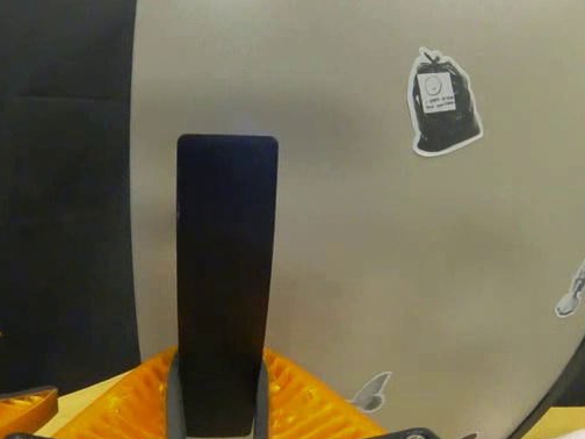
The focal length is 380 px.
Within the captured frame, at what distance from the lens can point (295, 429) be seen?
0.298ft

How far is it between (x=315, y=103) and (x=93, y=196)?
0.599 meters

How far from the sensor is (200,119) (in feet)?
0.461

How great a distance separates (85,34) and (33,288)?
1.753 ft

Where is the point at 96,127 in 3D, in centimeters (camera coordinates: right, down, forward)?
(-34.2, -18.3, 57.4)

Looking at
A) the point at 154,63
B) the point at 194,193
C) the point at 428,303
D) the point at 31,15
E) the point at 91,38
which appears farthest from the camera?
the point at 91,38

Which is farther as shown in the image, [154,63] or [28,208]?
[28,208]

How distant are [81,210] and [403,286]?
0.611m

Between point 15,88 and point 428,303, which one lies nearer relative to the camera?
point 428,303

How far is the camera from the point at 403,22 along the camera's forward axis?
0.441 ft

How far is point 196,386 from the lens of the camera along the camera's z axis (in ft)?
0.411

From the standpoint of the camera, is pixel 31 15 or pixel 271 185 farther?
pixel 31 15

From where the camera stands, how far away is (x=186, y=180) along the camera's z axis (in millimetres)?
108

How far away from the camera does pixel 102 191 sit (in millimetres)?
618

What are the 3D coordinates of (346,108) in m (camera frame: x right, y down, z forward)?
(0.022, -0.048, 0.139)

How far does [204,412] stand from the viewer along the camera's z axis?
0.129m

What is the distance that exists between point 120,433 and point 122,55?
2.184 ft

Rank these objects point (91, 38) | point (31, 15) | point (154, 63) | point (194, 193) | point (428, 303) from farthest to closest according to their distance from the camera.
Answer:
point (91, 38) → point (31, 15) → point (428, 303) → point (154, 63) → point (194, 193)

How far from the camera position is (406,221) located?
0.155m

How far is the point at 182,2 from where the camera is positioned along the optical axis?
128 mm

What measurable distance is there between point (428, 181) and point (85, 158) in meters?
0.606

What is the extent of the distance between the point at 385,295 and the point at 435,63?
119 millimetres

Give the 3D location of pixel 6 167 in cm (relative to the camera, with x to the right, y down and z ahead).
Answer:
(-46.0, -8.7, 47.0)
